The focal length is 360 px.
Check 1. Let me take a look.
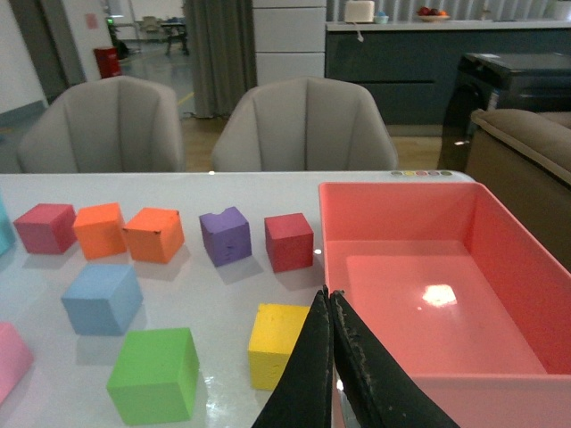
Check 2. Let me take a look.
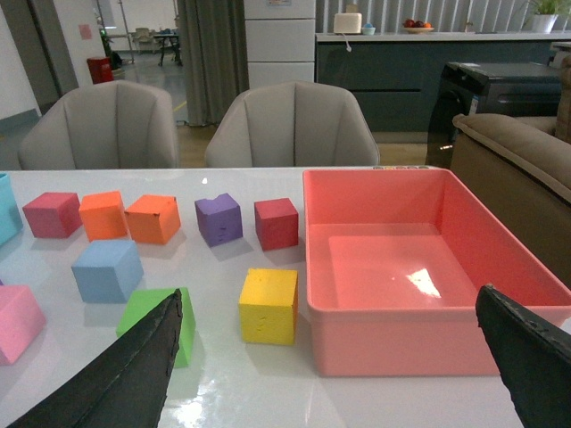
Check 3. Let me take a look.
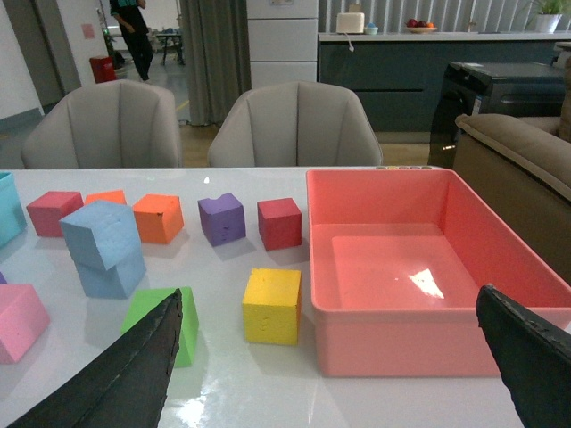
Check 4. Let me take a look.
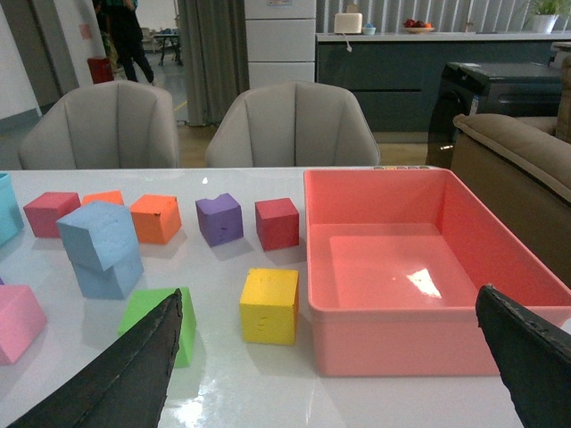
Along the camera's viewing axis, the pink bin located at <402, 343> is 33.6 centimeters out.
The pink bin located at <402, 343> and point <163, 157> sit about 86.8 centimeters from each other.
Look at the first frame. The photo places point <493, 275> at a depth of 47.8 centimeters.
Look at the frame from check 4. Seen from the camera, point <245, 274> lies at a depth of 52.6 centimeters.
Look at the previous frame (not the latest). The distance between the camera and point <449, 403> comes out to 34.8 centimeters.
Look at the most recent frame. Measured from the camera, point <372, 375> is 37.4 centimeters away.
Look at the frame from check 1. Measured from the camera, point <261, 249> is 57.0 centimeters away.
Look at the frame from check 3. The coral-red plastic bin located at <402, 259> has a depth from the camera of 54.6 centimeters.
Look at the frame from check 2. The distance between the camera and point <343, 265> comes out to 53.7 centimeters.
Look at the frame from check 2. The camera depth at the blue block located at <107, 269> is 44.2 centimeters.
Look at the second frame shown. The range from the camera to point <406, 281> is 50.2 centimeters.
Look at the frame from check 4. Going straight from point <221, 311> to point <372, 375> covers 20.0 centimeters.
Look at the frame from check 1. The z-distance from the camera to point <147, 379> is 30.7 centimeters.
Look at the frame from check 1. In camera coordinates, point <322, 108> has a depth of 97.6 centimeters.
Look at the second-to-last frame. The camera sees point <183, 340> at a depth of 36.7 centimeters.
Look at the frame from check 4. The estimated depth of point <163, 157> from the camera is 101.0 centimeters.
